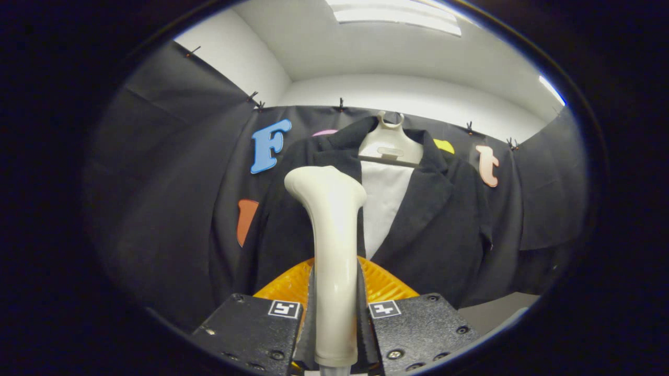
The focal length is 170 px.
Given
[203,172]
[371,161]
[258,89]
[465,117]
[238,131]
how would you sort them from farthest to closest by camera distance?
[258,89], [465,117], [238,131], [203,172], [371,161]

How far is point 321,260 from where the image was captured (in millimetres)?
110

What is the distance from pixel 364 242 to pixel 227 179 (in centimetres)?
82.6

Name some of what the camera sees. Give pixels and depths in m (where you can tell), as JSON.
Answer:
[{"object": "white garment steamer", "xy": [331, 246], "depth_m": 0.115}, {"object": "pale hanger", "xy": [390, 146]}, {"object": "dark jacket", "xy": [434, 224], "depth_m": 0.212}, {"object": "white panel", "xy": [384, 203], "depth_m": 0.237}]

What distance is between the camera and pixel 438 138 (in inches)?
30.01

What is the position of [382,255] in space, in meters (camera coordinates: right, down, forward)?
(0.054, 0.092, 0.192)

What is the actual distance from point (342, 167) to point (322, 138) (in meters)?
0.09

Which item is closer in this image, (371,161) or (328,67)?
(371,161)

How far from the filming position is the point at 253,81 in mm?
1160

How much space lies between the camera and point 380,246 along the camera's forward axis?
0.20m

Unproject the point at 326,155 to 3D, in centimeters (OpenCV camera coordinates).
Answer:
(-1.9, -6.3, 25.3)

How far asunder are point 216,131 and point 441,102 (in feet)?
5.51

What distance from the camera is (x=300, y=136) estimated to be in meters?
0.86

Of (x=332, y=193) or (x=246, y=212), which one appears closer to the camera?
(x=332, y=193)

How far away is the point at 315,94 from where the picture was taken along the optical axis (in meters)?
1.52

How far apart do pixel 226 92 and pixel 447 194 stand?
3.665 feet

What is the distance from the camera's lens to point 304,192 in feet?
0.48

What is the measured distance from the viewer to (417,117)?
2.720 feet
